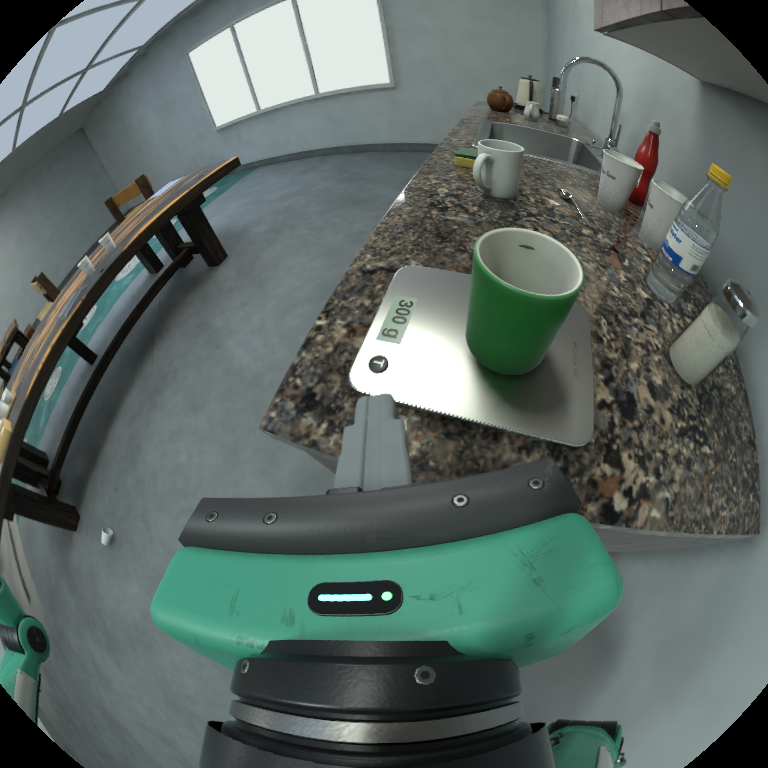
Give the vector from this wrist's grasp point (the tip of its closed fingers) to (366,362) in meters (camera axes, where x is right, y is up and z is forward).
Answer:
(-0.012, 0.034, 0.093)

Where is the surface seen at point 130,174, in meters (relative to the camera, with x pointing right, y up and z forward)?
(-6.024, 4.979, 3.784)

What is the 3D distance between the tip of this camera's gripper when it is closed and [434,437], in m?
0.089

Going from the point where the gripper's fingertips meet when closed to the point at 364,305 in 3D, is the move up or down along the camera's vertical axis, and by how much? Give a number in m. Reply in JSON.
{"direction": "up", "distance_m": 0.102}

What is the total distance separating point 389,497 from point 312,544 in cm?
2.3

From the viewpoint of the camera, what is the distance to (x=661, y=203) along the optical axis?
25.8 centimetres

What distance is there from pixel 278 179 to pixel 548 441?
13.515 feet

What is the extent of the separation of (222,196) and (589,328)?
4.582 m

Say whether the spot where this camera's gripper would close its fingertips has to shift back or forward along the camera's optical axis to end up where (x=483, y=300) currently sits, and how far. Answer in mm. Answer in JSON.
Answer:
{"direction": "forward", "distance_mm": 20}

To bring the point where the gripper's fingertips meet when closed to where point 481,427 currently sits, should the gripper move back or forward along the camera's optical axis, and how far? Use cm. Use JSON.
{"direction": "forward", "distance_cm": 7.0}

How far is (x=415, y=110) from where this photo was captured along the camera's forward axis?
2.372m

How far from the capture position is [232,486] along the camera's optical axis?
1.155m

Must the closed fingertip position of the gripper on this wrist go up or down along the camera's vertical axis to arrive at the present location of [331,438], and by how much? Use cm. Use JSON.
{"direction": "down", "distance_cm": 3.2}

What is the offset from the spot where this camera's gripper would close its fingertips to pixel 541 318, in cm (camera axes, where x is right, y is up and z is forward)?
(10.3, 5.6, 0.1)

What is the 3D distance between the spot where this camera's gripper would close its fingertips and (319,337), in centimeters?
16.6

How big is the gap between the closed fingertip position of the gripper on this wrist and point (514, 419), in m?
0.118

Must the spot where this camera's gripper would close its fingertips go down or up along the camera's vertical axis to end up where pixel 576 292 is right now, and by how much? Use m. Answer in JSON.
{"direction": "up", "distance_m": 0.072}

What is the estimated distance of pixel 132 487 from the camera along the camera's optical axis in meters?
1.191

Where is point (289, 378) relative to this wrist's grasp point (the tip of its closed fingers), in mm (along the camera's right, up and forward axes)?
(-91, 20, 118)

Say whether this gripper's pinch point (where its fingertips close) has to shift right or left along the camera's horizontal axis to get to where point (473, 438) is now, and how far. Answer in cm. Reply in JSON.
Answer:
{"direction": "right", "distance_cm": 7.7}
